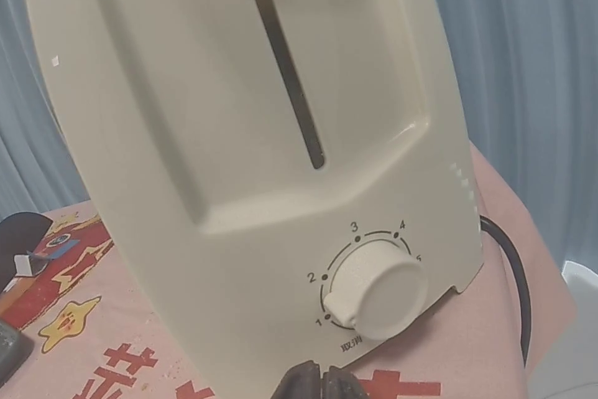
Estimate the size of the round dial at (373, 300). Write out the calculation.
True size ≈ 2.8 cm
Endpoints: (356, 334), (402, 247)
Apparent size = √((402 − 356)² + (334 − 247)²) = 98 px
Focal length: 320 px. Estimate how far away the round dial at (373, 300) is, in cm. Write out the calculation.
Distance = focal length × true size / apparent size = 320 × 2.8 / 98 = 9.1 cm
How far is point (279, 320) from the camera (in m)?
0.09
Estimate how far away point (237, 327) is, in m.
0.09
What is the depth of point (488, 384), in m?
0.09
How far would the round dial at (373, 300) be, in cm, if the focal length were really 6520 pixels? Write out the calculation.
Distance = focal length × true size / apparent size = 6520 × 2.8 / 98 = 186.3 cm
